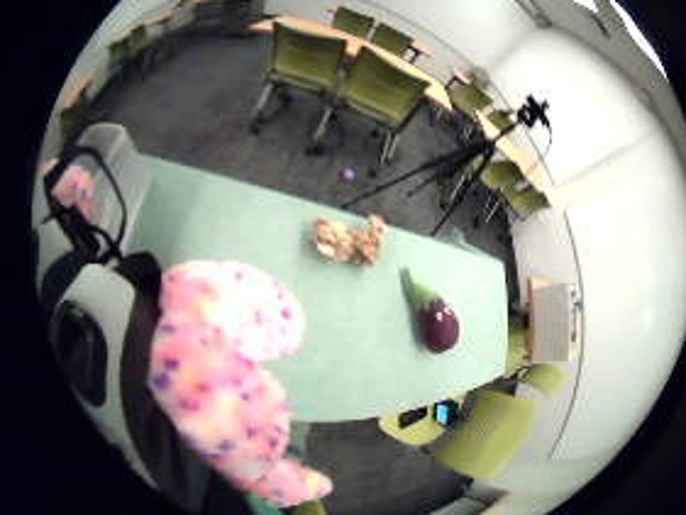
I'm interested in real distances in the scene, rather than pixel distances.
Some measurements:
Query: how far between the point at (345, 413) and the point at (325, 318)
A rough figure will do.
Result: That's roughly 21 cm.
Query: So which is further, the point at (401, 306) or the point at (321, 235)?
Result: It's the point at (401, 306).
Query: From the camera, how far is the point at (321, 240)? A rough figure will do.
Result: I'd say 34 cm.
Query: which of the point at (404, 325) and the point at (345, 413) does the camera see from farther away
Result: The point at (404, 325), I'd say.
